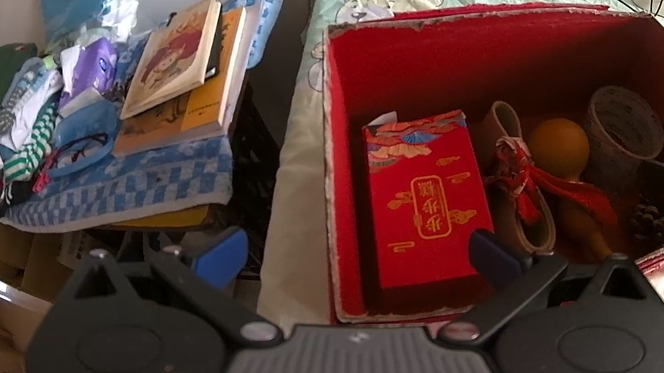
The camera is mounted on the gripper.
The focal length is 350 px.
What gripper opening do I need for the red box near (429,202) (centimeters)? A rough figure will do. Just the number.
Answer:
8
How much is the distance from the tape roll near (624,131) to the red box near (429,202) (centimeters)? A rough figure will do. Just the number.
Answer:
23
